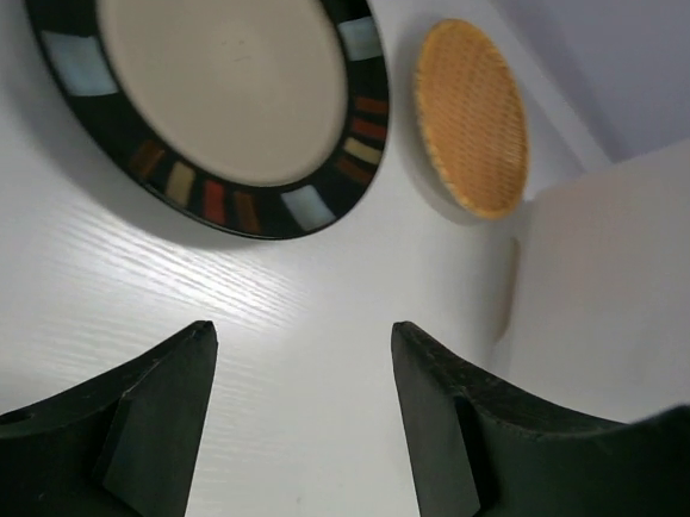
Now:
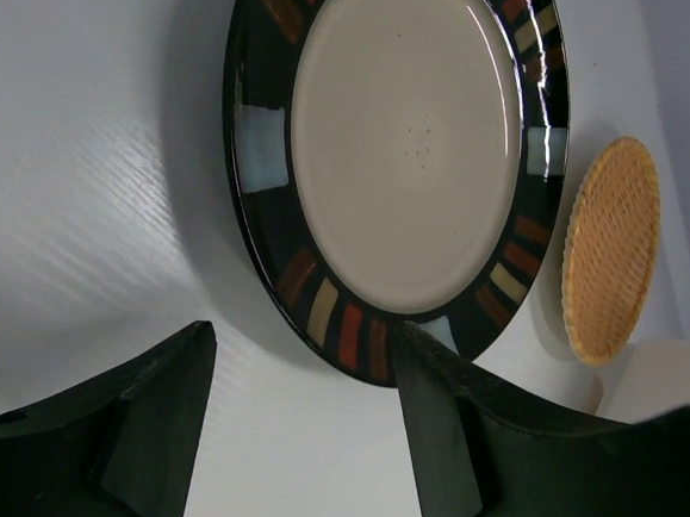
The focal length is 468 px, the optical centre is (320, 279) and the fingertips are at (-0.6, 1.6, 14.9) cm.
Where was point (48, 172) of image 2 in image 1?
out of view
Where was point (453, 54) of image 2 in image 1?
out of view
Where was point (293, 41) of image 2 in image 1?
out of view
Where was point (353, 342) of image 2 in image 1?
[219, 206]
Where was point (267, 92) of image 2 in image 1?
[69, 23]
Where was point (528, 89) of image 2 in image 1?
out of view
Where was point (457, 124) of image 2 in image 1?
[268, 31]
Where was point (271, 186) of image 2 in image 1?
[99, 93]
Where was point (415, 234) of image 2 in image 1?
[258, 124]
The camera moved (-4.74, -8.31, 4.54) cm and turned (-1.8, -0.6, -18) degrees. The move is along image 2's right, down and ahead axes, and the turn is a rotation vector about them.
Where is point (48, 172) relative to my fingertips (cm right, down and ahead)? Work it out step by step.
Same point in image 1: out of view, so can't triangulate
Depth by eye ≈ 13.2 cm
Right of the camera ≈ -7.8 cm
Down from the camera ≈ -3.1 cm
From the fingertips = (right, down, depth) − fingertips = (-7.8, -3.1, 13.2) − (-0.6, 1.6, 14.9) = (-7.2, -4.7, -1.7) cm
Between the fingers? no
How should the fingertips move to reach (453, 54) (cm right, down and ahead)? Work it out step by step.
Same point in image 1: out of view, so can't triangulate
Depth by eye ≈ 22.0 cm
Right of the camera = (x − centre x) × depth / focal length = (453 − 320) × 22.0 / 468 = 6.3 cm
Down from the camera = (y − centre y) × depth / focal length = (54 − 279) × 22.0 / 468 = -10.6 cm
From the fingertips = (right, down, depth) − fingertips = (6.3, -10.6, 22.0) − (-0.6, 1.6, 14.9) = (6.9, -12.2, 7.1) cm
Between the fingers? no
